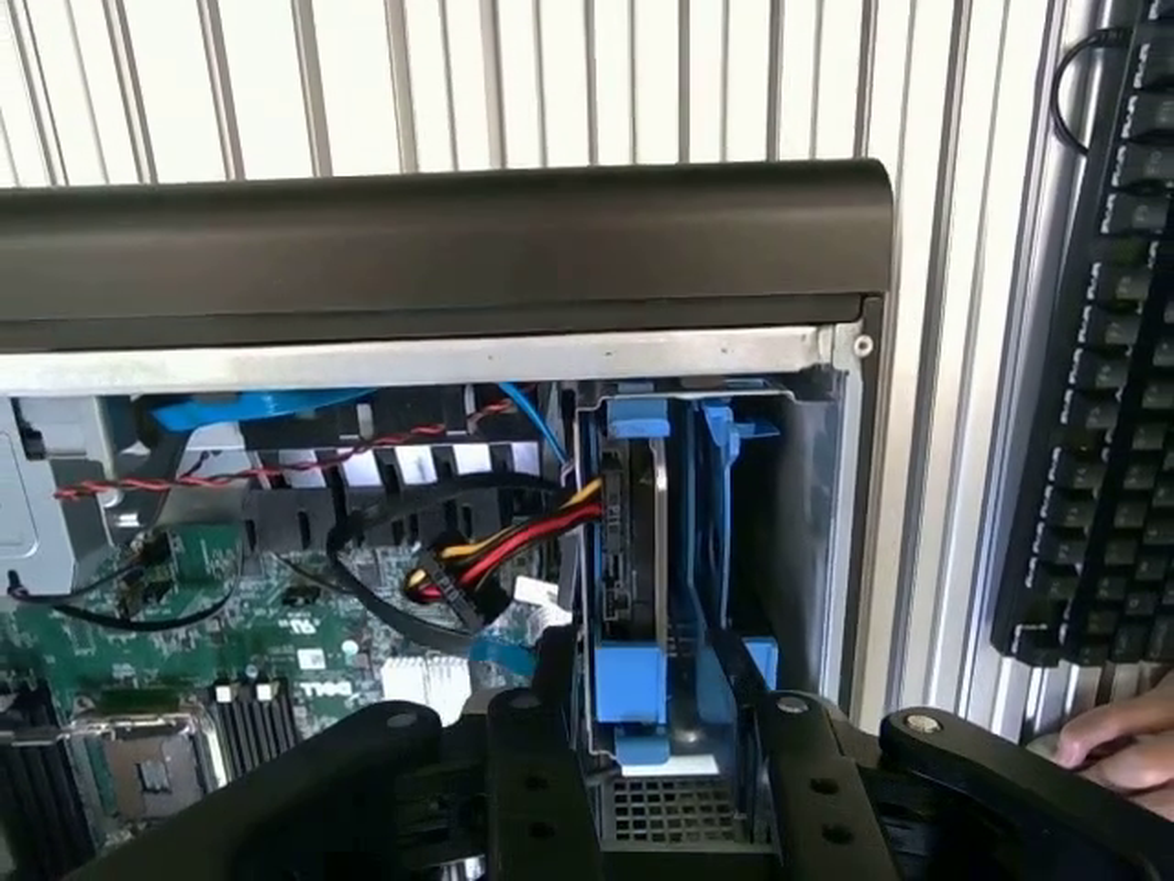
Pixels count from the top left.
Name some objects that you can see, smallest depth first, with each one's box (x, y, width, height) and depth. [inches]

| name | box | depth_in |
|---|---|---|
| open computer case | [0, 162, 893, 715] | 10.2 |
| black keyboard | [992, 4, 182, 662] | 13.8 |
| green motherboard | [0, 523, 519, 327] | 14.8 |

